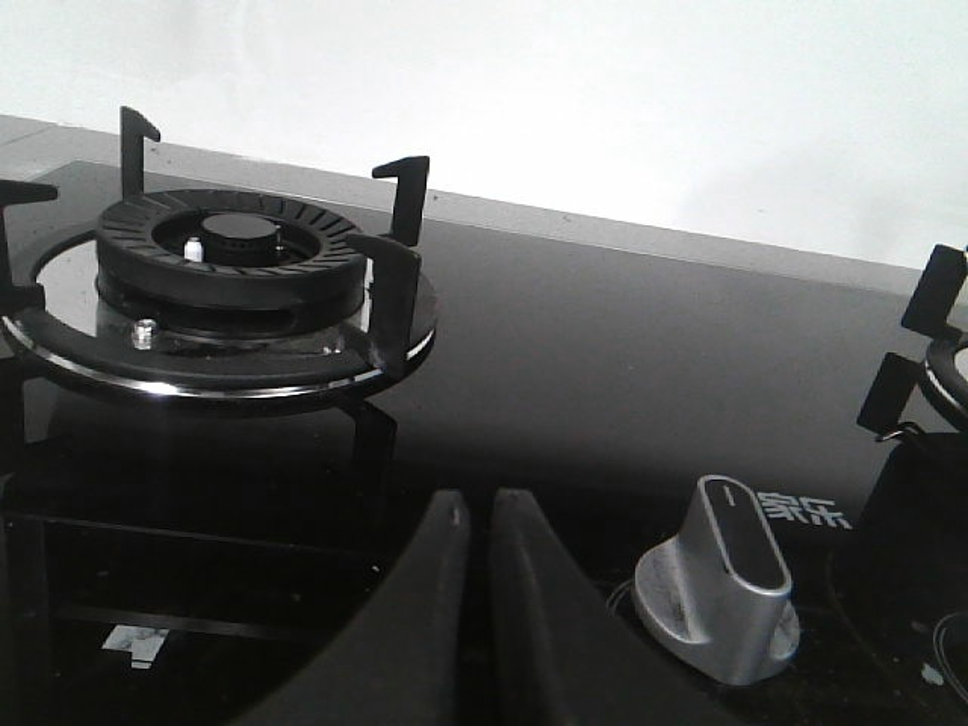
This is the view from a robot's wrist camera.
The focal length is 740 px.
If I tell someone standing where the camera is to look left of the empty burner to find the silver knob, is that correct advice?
no
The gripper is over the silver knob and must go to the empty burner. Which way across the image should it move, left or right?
left
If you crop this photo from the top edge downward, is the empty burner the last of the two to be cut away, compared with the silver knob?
no
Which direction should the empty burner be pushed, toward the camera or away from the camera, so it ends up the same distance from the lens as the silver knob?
toward the camera
